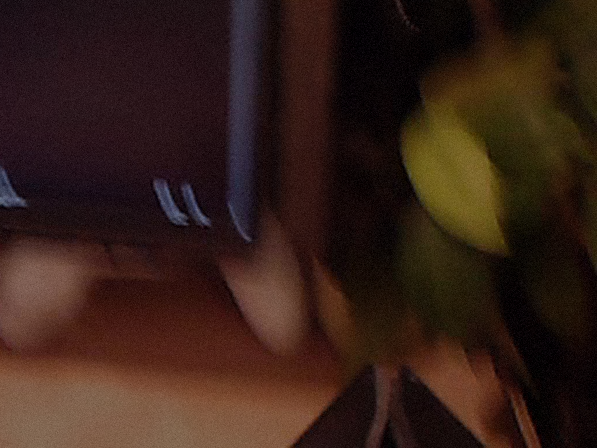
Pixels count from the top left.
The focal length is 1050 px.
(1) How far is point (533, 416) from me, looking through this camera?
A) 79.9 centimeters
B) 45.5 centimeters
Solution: B
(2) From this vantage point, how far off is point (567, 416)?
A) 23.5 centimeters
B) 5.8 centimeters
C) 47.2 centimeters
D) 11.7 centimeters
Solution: C
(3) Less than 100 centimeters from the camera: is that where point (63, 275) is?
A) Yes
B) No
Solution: A
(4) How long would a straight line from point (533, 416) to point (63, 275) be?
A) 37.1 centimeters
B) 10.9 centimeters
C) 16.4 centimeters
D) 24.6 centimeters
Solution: D
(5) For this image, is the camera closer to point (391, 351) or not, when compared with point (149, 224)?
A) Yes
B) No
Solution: B
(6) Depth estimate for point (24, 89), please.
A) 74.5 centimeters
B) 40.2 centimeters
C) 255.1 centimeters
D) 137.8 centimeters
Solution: B
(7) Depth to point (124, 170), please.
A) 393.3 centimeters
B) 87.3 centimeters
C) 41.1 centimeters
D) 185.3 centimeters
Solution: C
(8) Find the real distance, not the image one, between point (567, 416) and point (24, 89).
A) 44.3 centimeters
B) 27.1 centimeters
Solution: B
